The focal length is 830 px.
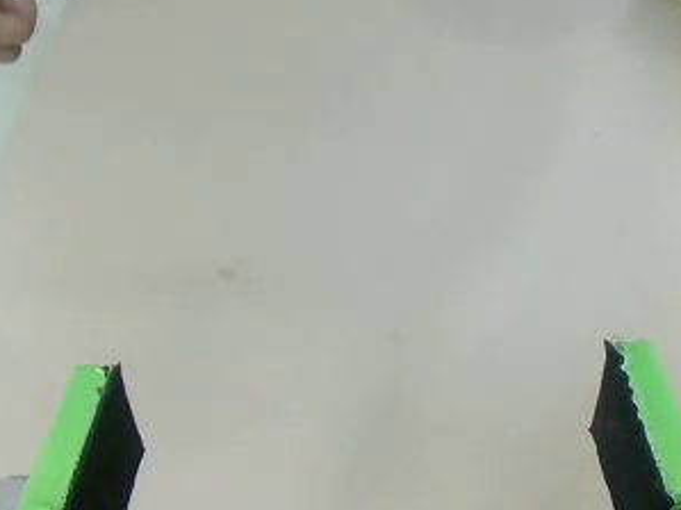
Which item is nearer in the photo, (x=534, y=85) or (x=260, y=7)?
(x=534, y=85)

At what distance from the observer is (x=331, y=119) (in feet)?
1.344

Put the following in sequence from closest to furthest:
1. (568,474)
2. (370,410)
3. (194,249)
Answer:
(568,474) → (370,410) → (194,249)

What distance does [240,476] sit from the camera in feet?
1.359

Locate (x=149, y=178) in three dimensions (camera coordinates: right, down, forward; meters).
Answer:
(-0.104, -0.040, 0.440)

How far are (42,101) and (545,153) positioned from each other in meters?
0.294

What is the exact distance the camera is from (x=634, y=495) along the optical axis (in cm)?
11.5

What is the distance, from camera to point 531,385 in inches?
14.63

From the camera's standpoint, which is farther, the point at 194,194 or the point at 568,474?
the point at 194,194

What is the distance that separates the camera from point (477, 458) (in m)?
0.377

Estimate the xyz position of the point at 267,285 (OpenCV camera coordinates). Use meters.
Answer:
(-0.037, 0.016, 0.415)

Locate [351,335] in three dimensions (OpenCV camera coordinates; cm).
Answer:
(0.5, 3.9, 40.0)

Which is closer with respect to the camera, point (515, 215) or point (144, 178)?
point (515, 215)

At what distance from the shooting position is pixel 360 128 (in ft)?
1.326

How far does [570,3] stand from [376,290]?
168 millimetres

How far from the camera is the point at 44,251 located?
45.9 centimetres

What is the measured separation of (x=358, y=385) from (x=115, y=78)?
0.723ft

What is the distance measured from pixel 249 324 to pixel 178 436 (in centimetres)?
7.3

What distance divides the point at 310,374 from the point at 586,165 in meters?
0.166

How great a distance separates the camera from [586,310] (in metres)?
0.365

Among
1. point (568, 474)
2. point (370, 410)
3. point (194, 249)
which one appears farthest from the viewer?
point (194, 249)

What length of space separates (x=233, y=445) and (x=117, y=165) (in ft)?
0.544

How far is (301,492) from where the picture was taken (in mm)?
403
